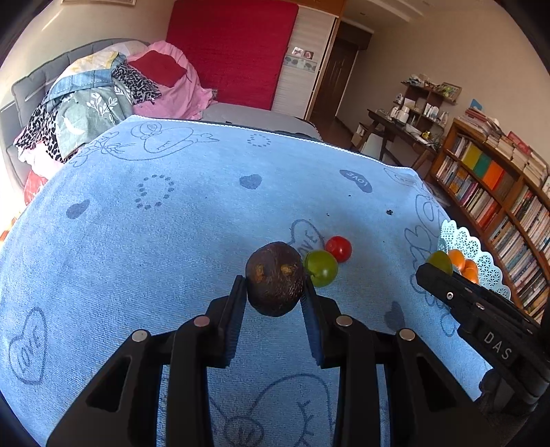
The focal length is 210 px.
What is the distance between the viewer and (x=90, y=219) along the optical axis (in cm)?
16.8

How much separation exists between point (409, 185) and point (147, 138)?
575 mm

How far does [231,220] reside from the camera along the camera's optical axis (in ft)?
0.739

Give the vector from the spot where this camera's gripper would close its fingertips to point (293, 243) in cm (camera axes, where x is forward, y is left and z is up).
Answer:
(9.6, -2.2, 1.7)

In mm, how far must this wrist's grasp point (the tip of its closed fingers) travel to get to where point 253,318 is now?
48

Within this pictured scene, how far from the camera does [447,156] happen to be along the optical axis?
49.78 inches

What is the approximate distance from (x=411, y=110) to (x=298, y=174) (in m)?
2.400

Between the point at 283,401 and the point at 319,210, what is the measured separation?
8.98 inches

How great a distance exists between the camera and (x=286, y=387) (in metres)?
0.121

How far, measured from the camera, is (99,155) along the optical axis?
0.811 ft

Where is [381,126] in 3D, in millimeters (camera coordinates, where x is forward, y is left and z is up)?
(2372, -1465, 1361)

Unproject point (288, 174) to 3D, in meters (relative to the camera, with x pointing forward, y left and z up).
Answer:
(0.326, -0.025, 0.082)

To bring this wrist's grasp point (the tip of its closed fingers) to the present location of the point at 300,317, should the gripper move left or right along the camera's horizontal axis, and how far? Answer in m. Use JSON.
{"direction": "right", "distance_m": 0.023}

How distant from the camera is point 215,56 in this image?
2.083 m

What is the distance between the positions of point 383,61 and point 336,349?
4424 mm

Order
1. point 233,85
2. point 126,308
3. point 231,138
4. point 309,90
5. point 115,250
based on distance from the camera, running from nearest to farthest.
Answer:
1. point 126,308
2. point 115,250
3. point 231,138
4. point 233,85
5. point 309,90

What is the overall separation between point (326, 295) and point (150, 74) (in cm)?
170.3

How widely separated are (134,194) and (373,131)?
285.6 centimetres

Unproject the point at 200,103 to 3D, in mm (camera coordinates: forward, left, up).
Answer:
(1574, 644, 1100)

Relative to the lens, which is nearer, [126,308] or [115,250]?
[126,308]

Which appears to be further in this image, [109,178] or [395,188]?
[395,188]

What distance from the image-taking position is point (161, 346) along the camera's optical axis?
0.063 metres

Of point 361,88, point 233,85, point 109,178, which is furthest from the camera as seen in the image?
point 361,88

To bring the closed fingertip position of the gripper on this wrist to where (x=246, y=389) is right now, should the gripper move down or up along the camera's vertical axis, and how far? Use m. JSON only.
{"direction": "down", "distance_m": 0.078}

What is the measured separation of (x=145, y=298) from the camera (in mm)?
139

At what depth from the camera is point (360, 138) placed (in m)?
2.612

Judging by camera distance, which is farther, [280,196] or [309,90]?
[309,90]
